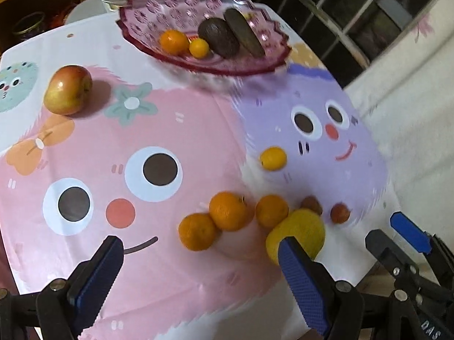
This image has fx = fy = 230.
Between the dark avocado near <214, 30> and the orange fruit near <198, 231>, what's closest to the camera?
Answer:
The orange fruit.
